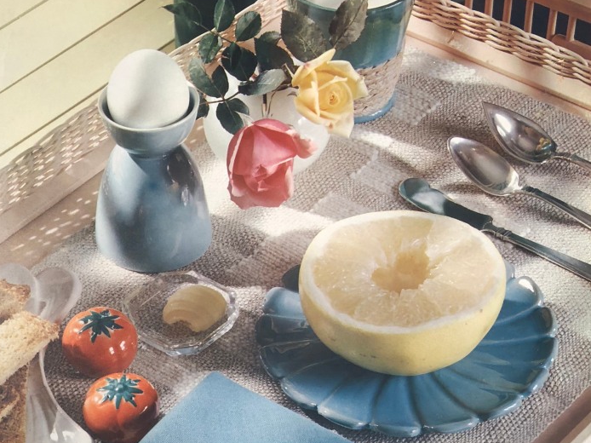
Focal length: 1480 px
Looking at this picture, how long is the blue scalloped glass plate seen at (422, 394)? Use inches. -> 5.7 inches
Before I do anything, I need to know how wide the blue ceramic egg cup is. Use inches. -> 2.3 inches
